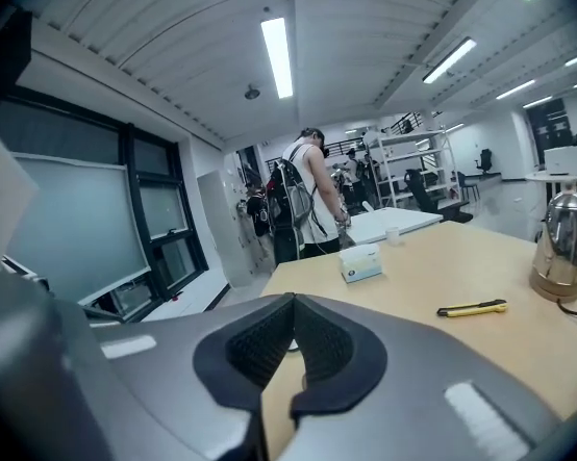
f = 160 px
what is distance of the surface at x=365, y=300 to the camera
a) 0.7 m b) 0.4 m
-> b)
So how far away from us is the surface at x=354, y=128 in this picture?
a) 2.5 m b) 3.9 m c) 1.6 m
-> b)
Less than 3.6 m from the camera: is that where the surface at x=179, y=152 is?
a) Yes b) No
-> a)
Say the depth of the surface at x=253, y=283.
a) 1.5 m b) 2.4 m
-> b)
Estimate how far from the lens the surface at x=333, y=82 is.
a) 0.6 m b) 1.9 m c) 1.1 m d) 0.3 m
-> b)
